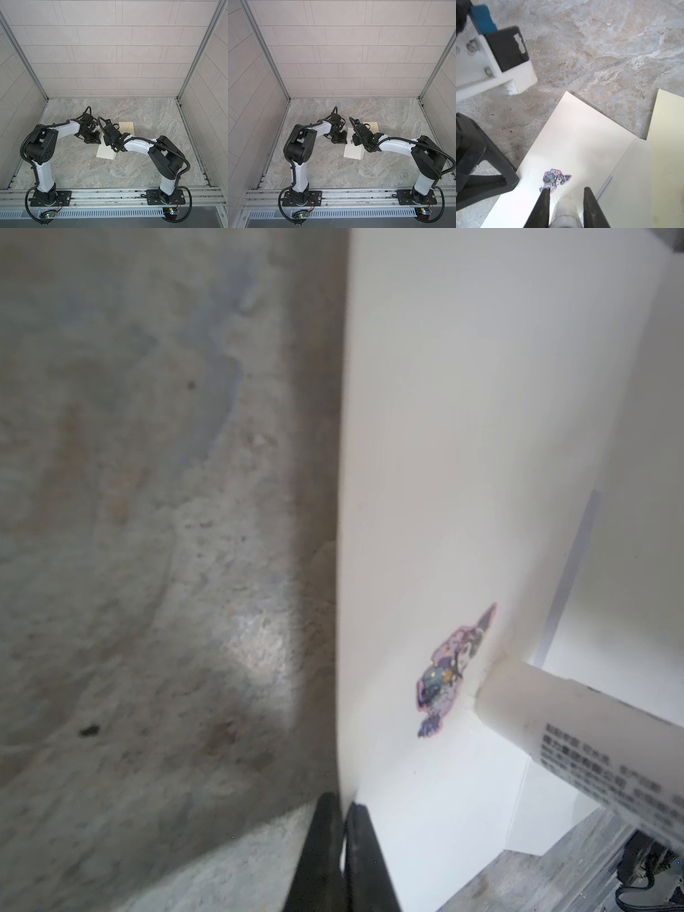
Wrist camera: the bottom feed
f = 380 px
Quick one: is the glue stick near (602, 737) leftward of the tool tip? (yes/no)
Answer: no
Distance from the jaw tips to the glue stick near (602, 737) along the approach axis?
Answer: 0.8 cm
